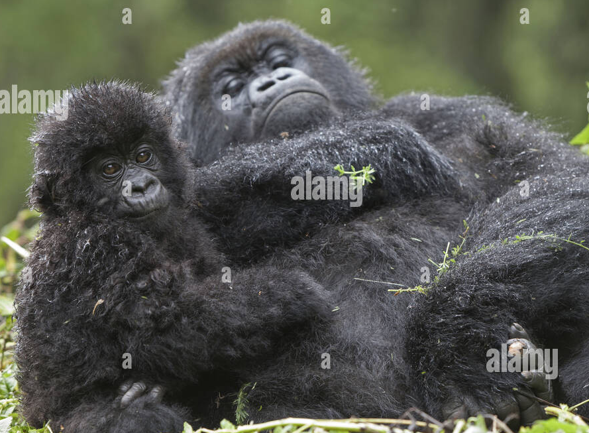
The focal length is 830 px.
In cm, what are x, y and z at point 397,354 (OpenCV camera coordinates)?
(34, 45, 270)

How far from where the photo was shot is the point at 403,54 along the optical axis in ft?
28.6

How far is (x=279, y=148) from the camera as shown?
3248 millimetres

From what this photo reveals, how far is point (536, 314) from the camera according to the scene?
2.75 metres

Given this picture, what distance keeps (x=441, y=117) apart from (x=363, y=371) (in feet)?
5.03

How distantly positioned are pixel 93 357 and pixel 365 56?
256 inches

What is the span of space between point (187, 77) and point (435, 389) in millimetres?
2184

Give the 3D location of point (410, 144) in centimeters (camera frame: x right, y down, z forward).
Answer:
(45, -28, 323)

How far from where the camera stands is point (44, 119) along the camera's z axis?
289 cm

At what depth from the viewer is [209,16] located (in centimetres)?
909

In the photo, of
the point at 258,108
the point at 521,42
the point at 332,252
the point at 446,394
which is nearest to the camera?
the point at 446,394

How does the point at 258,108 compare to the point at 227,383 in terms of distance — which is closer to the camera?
the point at 227,383

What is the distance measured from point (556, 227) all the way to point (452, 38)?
7.53 meters

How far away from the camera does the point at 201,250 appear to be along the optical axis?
279 cm

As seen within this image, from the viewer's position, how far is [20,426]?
289cm

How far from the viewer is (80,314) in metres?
2.50

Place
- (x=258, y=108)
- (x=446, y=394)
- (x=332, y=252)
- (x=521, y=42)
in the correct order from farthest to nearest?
(x=521, y=42)
(x=258, y=108)
(x=332, y=252)
(x=446, y=394)

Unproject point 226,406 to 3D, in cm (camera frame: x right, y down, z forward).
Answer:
(-21, 60, 262)

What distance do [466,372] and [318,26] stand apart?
6539 millimetres

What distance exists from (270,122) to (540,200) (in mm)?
1221

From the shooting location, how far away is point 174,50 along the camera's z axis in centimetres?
845

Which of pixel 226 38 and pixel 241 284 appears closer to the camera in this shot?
pixel 241 284

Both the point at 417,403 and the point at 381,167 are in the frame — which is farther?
the point at 381,167
